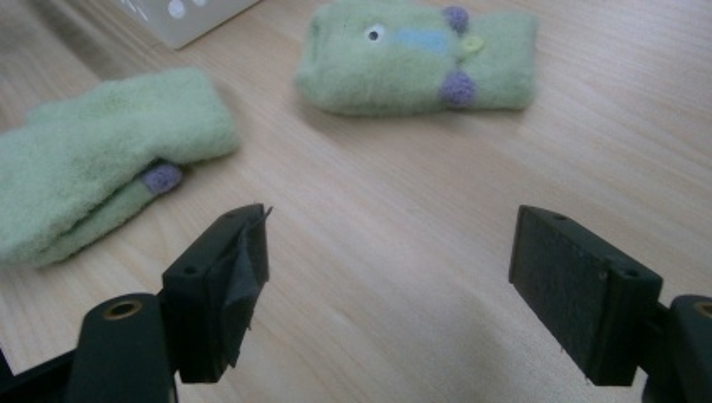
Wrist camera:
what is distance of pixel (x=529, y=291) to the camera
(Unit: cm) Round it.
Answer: 9 cm
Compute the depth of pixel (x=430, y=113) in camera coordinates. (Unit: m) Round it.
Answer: 0.17 m
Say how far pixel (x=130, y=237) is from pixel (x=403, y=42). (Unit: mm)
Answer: 146 mm
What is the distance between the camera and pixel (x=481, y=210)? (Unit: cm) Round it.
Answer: 15 cm
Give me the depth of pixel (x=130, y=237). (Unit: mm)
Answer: 155 mm
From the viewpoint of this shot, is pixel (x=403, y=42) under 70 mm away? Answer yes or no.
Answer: no
